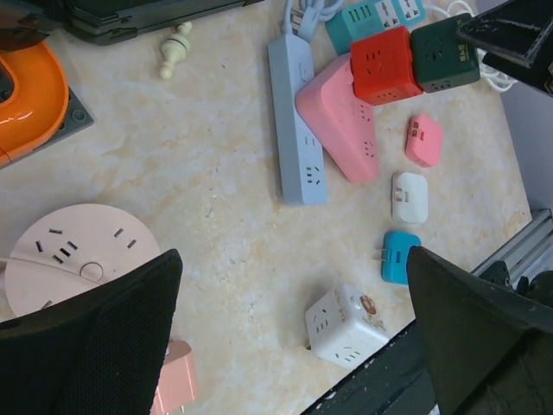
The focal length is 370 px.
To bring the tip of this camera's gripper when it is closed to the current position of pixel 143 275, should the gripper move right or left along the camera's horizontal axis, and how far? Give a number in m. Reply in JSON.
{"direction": "left", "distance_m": 0.048}

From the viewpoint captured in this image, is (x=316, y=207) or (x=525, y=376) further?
(x=316, y=207)

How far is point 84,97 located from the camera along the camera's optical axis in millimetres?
306

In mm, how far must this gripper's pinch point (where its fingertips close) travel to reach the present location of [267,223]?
235

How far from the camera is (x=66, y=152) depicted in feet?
0.973

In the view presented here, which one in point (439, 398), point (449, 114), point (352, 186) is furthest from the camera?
point (449, 114)

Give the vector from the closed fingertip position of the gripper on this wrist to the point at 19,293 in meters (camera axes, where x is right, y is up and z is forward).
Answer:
(-0.176, -0.037, 0.102)

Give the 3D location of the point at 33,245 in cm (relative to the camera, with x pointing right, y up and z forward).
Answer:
(-16.2, -2.6, 25.6)

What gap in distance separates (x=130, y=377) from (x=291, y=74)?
0.324m

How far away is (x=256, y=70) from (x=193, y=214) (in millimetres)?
165

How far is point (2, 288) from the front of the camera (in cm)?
27.0

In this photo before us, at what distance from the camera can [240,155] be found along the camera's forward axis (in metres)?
0.374

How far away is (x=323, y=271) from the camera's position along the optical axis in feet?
1.362

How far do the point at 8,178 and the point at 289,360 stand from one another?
0.965ft

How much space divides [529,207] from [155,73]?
0.743 meters

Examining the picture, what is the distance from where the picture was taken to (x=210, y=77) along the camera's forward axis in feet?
1.193

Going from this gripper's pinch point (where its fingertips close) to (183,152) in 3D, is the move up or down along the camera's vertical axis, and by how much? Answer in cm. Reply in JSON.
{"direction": "up", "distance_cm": 6.9}

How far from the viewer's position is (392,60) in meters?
0.371

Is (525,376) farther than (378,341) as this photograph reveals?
No

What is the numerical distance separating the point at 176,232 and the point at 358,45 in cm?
27.1

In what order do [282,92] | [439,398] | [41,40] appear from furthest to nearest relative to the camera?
[282,92], [41,40], [439,398]

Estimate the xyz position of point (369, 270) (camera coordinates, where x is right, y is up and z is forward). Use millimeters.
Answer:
(114, -76, 450)

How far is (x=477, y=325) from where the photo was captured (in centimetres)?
9.0

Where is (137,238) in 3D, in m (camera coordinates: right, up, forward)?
(-0.106, -0.023, 0.291)

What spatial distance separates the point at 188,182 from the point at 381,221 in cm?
24.9

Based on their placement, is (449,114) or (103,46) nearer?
(103,46)

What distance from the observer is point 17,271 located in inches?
9.90
